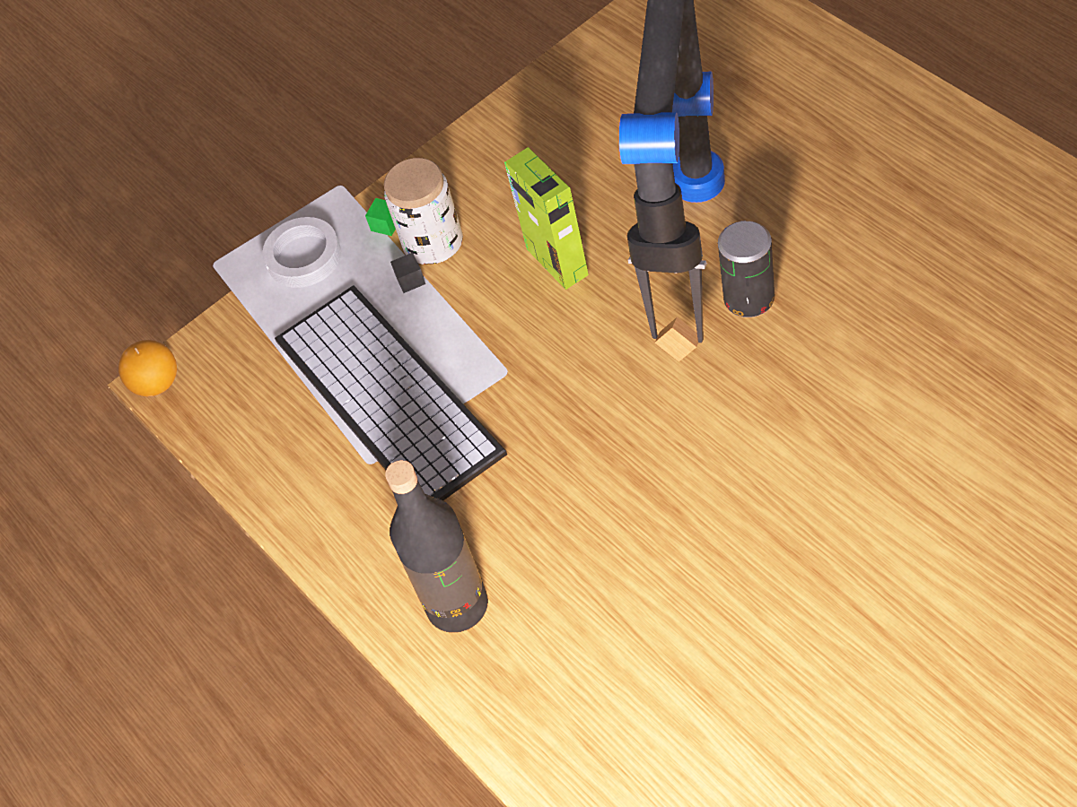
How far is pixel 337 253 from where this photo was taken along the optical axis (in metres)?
2.251

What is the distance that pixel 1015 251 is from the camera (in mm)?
2093

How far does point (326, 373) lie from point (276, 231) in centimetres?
26.0

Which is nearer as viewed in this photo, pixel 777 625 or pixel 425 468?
pixel 777 625

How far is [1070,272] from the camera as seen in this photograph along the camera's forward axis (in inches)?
81.17

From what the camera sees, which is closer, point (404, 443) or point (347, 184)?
point (404, 443)

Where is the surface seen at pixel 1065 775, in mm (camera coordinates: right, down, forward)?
(553, 390, 1711)

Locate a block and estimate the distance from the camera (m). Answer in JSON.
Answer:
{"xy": [678, 339], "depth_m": 1.975}

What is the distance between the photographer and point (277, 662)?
2.908 metres

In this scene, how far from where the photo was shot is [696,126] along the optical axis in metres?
2.116

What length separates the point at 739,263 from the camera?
6.579 ft

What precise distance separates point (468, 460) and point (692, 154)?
1.678 feet

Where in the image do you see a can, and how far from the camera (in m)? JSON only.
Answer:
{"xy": [747, 268], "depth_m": 2.012}

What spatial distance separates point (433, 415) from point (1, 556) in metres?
1.410

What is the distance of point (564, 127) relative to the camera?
7.663 ft

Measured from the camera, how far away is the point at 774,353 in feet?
6.770

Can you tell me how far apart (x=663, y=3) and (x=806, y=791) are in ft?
2.904

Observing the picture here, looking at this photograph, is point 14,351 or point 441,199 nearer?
point 441,199

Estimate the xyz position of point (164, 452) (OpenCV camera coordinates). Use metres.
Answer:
(-0.734, 0.096, 3.204)
